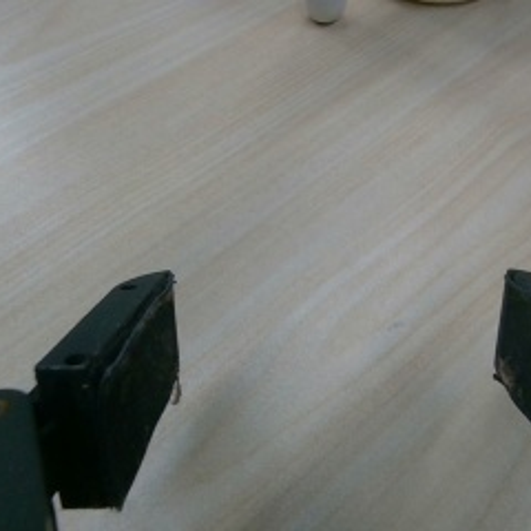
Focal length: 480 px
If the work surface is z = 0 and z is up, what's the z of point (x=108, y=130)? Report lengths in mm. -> approximately 0 mm
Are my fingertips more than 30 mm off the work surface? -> no
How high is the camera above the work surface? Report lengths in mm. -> approximately 115 mm
